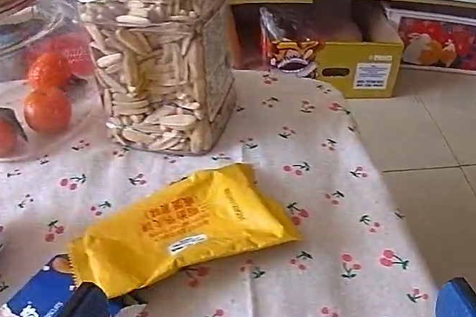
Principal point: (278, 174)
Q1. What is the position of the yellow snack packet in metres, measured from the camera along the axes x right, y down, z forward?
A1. (-0.051, 0.035, 0.254)

